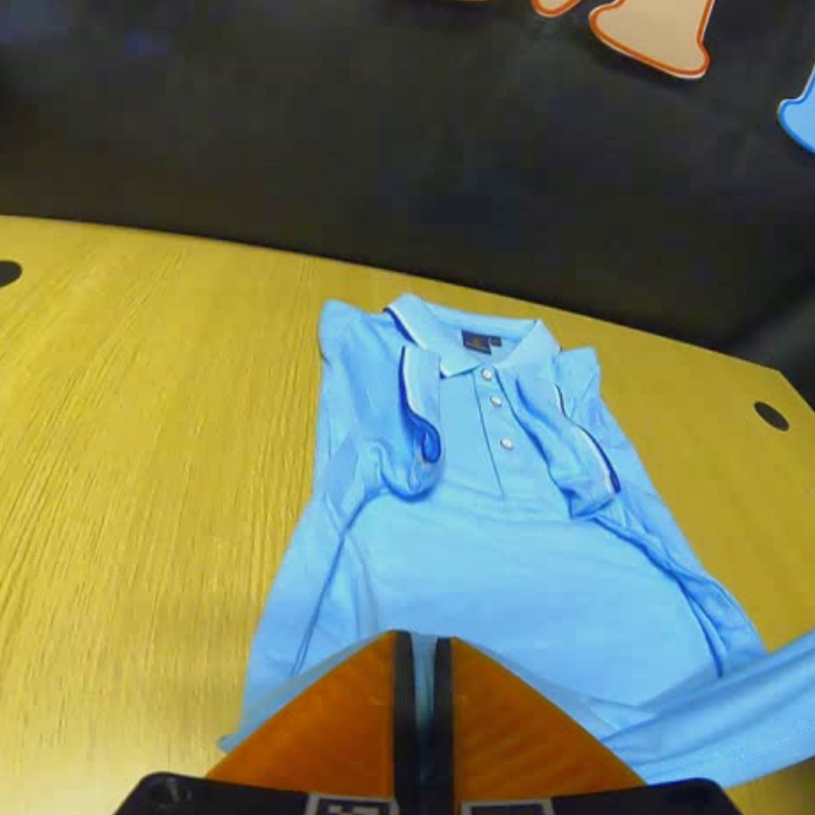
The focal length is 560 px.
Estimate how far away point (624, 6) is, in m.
0.35
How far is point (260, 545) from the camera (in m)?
0.26
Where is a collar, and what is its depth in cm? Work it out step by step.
Position in the image: (430, 322)
Opposite edges: (402, 329), (551, 360)
Apparent size = √((551 - 402)² + (360 - 329)²) = 152 px
True size ≈ 13.2 cm
Distance = focal length · true size / apparent size = 560 · 13.2 / 152 = 48.6 cm
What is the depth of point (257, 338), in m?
0.39
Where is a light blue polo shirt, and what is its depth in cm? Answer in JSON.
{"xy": [485, 534], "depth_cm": 30.3}
